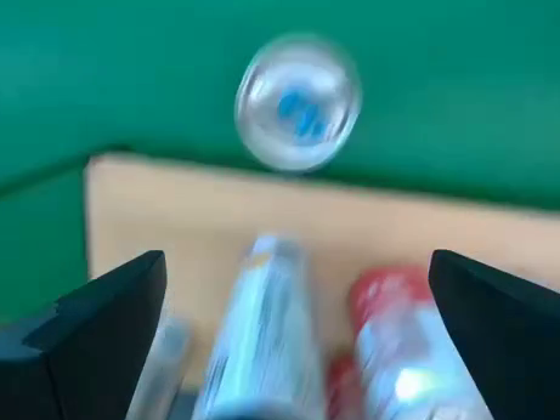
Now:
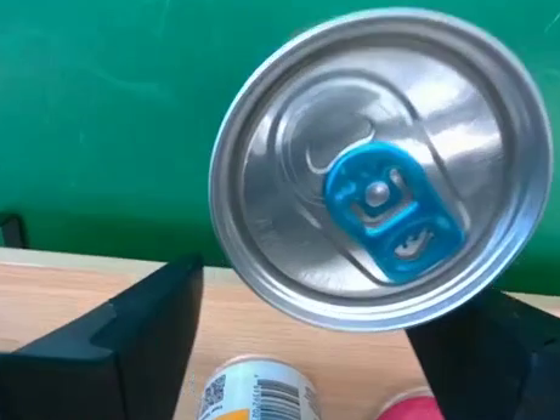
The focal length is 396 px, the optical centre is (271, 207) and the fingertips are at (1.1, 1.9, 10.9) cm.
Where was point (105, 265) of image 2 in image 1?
[188, 167]
